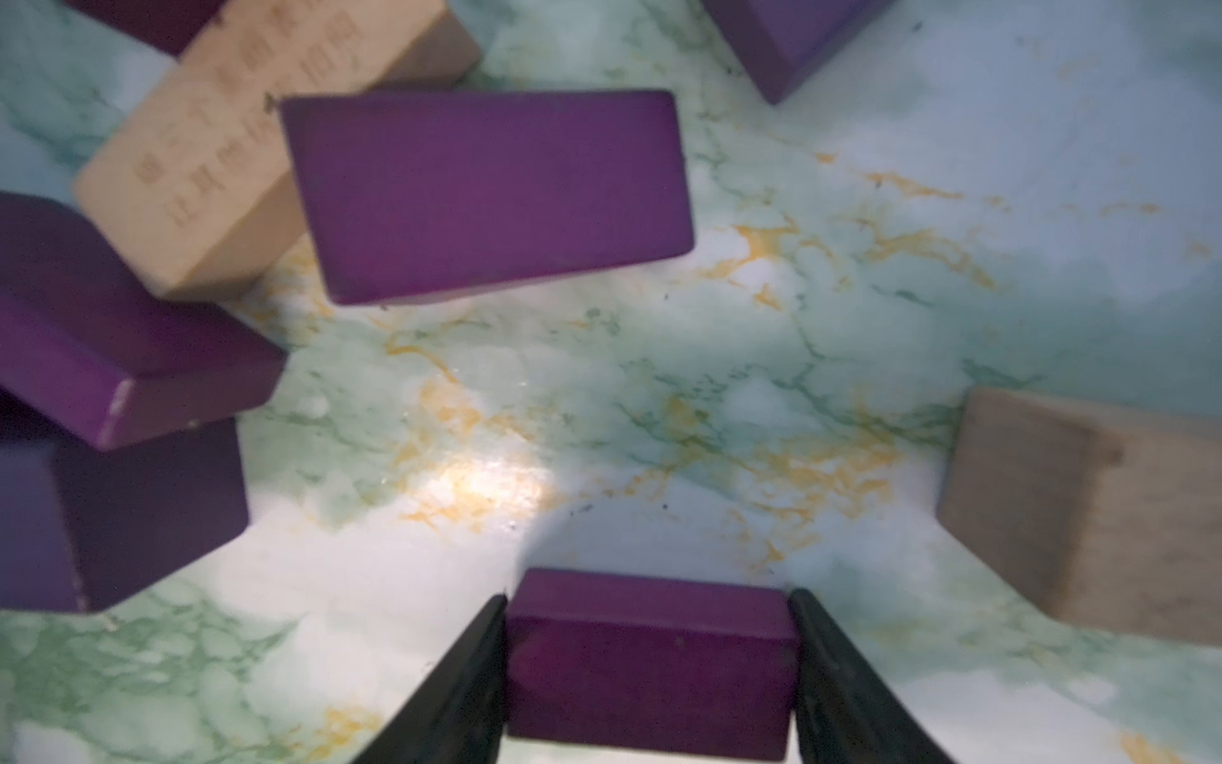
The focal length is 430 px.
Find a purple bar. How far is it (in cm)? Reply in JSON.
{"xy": [133, 367], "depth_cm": 6.8}
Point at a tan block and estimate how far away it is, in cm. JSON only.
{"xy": [1084, 489], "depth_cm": 6.7}
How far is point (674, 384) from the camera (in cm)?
9.4
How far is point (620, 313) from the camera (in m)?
0.092
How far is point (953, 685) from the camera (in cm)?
10.1
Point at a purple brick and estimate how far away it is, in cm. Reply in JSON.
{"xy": [460, 192], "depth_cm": 7.2}
